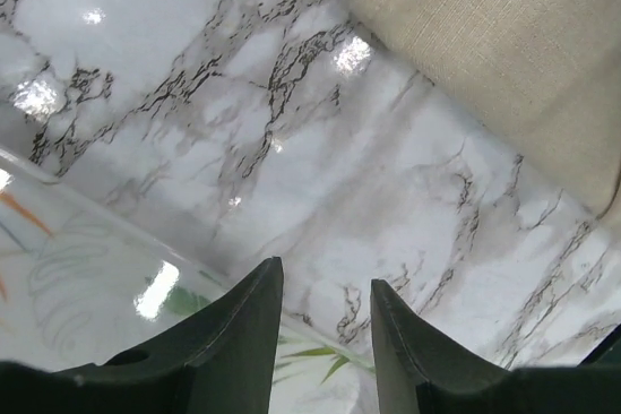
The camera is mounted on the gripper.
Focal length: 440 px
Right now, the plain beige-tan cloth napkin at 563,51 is 0.13 metres from the gripper tips.
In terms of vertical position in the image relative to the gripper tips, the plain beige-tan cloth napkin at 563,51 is further up.
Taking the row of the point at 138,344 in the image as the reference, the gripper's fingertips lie above it.
